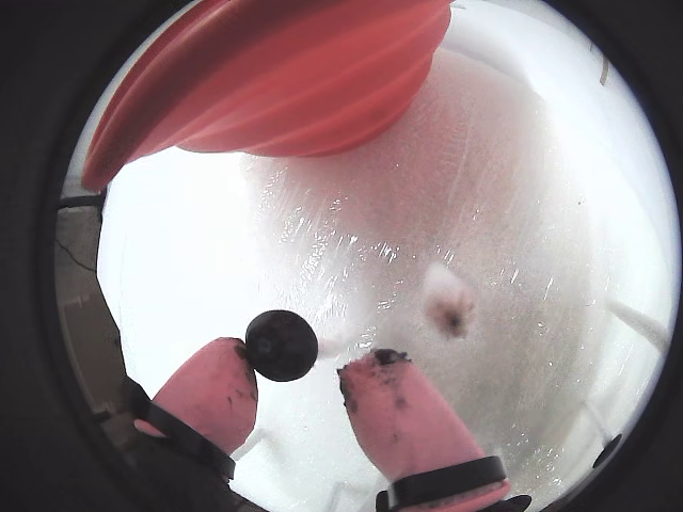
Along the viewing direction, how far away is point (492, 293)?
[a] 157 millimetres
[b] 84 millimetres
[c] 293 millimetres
[a]
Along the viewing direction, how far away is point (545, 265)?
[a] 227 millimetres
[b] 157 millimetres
[b]
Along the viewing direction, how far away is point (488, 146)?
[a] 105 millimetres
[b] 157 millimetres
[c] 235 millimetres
[b]
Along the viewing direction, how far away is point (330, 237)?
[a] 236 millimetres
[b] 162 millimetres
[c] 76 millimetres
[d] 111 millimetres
[b]
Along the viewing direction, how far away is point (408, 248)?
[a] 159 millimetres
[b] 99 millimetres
[a]
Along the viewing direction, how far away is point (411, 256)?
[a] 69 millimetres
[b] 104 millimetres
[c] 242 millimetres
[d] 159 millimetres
[d]
